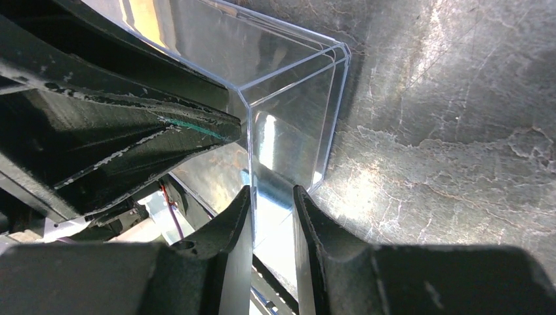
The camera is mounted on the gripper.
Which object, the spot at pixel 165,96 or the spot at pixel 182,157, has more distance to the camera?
spot at pixel 182,157
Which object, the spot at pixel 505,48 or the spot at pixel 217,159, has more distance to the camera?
spot at pixel 217,159
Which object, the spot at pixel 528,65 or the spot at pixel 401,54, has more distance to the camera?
spot at pixel 401,54
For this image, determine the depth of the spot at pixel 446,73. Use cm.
9.9
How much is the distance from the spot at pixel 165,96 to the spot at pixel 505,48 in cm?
11.6
